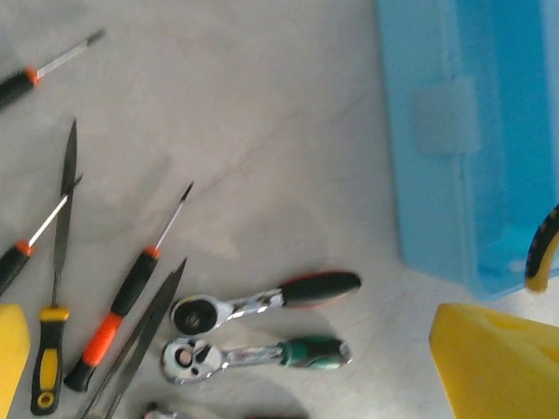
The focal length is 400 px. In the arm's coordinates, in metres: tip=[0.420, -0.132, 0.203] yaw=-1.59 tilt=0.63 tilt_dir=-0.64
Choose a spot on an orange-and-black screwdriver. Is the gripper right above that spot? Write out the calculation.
Orange-and-black screwdriver: pixel (76, 380)
Where the gripper would land: (118, 242)
Gap right in the picture ≈ -0.025 m
Gap up in the picture ≈ -0.081 m
Picture right, in the arm's axes = (cos(yaw), sin(yaw)) = (cos(-1.59), sin(-1.59)) = (-0.019, -1.000)
Picture up, in the arm's axes = (-sin(yaw), cos(yaw)) = (1.000, -0.019)
Move = gap right × picture right + gap up × picture up = -0.025 × (-0.019, -1.000) + (-0.081) × (1.000, -0.019) = (-0.081, 0.027) m
Target = tip + move = (0.420, -0.132) + (-0.081, 0.027) = (0.339, -0.105) m
Length of the move = √((-0.081)² + 0.027²) = 0.085 m
Lined up (within 0.02 m)? 0.085 ≥ 0.02, so no
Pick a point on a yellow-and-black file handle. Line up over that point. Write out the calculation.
Yellow-and-black file handle: pixel (46, 378)
Where the gripper would land: (118, 242)
Gap right in the picture ≈ -0.042 m
Gap up in the picture ≈ -0.074 m
Picture right, in the arm's axes = (cos(yaw), sin(yaw)) = (cos(-1.59), sin(-1.59)) = (-0.019, -1.000)
Picture up, in the arm's axes = (-sin(yaw), cos(yaw)) = (1.000, -0.019)
Move = gap right × picture right + gap up × picture up = -0.042 × (-0.019, -1.000) + (-0.074) × (1.000, -0.019) = (-0.073, 0.043) m
Target = tip + move = (0.420, -0.132) + (-0.073, 0.043) = (0.347, -0.089) m
Length of the move = √((-0.073)² + 0.043²) = 0.085 m
Lined up to begin with (within 0.02 m)? 0.085 ≥ 0.02, so no
